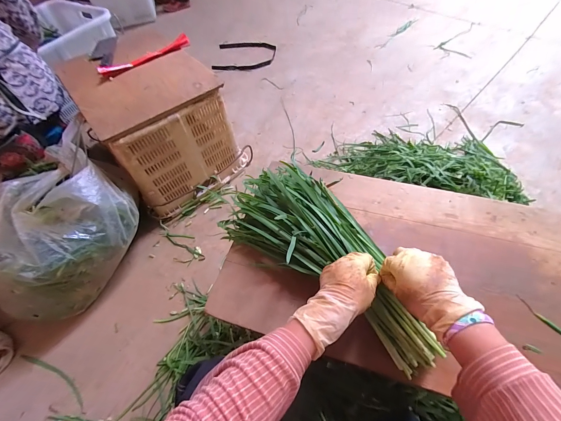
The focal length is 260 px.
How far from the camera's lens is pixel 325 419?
522mm

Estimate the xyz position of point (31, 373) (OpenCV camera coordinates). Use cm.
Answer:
(-72.2, 47.2, 75.6)

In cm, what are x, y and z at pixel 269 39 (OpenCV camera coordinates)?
(-8.0, -123.2, 188.0)

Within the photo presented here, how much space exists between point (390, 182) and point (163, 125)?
0.71m

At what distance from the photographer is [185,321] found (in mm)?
835

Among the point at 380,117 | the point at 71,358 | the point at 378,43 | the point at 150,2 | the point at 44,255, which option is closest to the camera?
the point at 44,255

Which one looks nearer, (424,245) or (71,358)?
(424,245)

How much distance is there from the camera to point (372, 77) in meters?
1.57

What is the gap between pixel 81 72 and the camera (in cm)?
96.1

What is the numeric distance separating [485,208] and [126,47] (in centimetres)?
135.4

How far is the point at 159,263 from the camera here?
3.142 ft

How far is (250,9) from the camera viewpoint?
211.6cm

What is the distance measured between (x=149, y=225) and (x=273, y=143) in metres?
0.67

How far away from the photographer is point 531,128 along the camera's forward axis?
4.024 feet

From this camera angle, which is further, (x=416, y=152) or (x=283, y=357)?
(x=416, y=152)

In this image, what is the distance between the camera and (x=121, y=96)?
34.86 inches

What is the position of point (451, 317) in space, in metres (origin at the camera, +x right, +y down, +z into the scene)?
(0.190, 0.120, 0.292)

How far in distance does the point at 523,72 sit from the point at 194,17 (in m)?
2.21

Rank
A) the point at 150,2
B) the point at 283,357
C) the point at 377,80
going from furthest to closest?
1. the point at 150,2
2. the point at 377,80
3. the point at 283,357

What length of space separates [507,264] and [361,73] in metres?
1.44

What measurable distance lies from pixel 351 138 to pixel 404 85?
0.54m

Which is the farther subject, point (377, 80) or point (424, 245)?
point (377, 80)

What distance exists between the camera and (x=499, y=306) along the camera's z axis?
486mm
